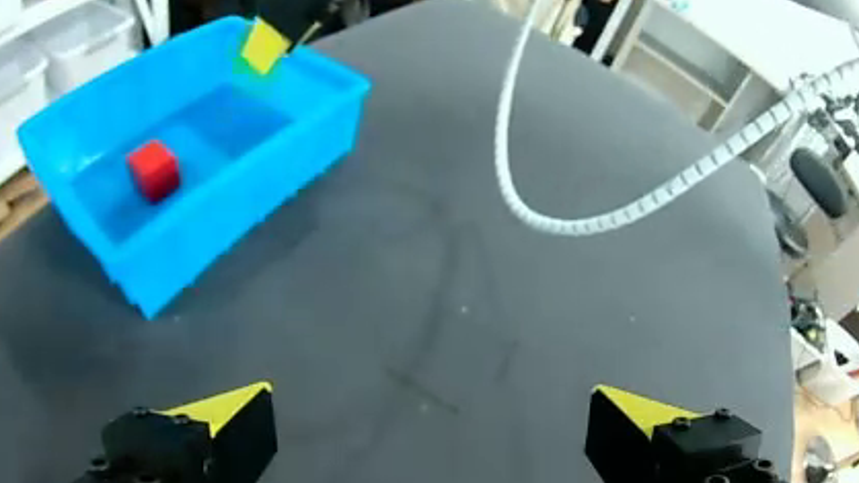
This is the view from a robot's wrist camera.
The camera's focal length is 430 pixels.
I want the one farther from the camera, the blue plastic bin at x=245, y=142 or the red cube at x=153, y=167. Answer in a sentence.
Between the blue plastic bin at x=245, y=142 and the red cube at x=153, y=167, the more distant from the lens is the blue plastic bin.

